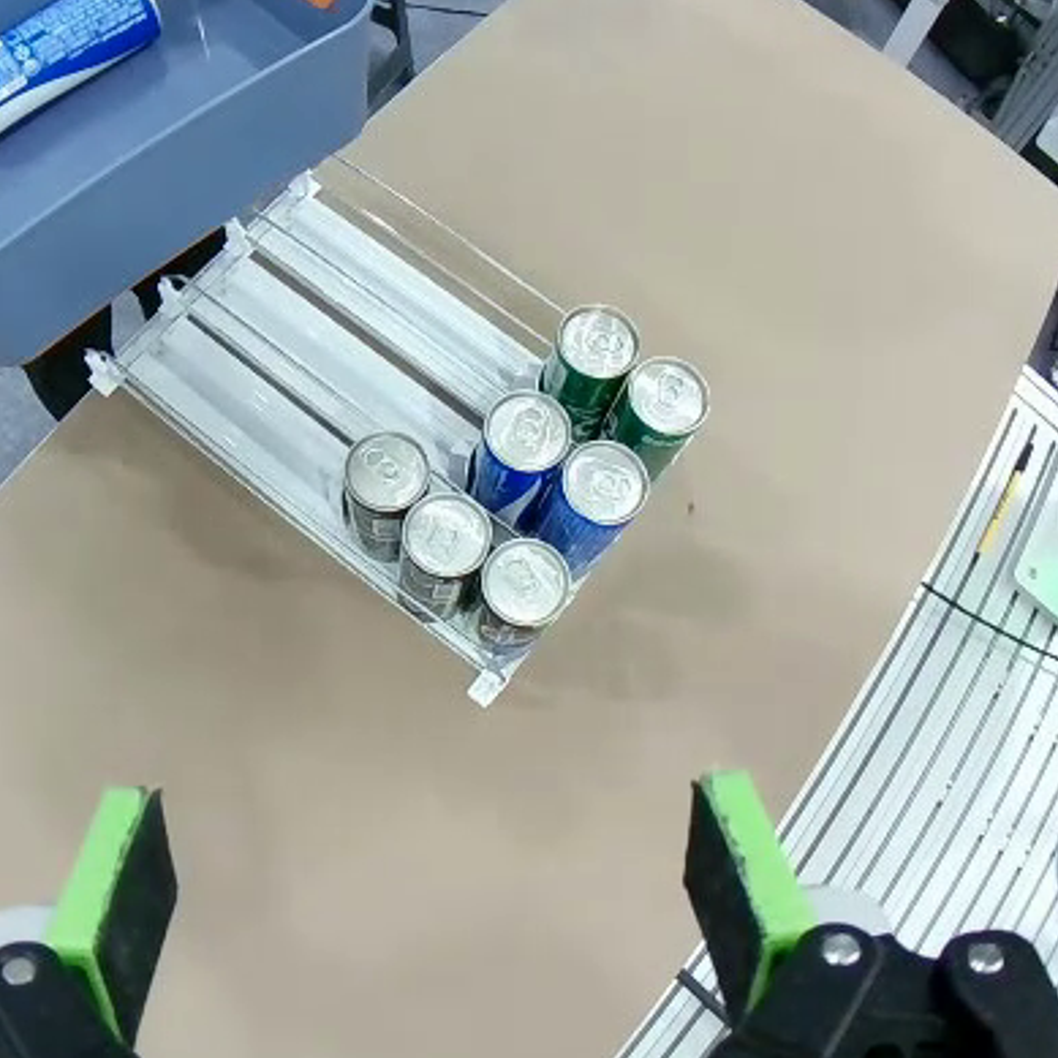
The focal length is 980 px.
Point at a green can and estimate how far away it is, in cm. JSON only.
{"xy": [664, 403], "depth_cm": 57.8}
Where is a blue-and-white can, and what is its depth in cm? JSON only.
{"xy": [104, 23], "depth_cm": 52.0}
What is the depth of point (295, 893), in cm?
60.9
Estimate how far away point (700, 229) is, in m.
0.788
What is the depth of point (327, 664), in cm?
65.9
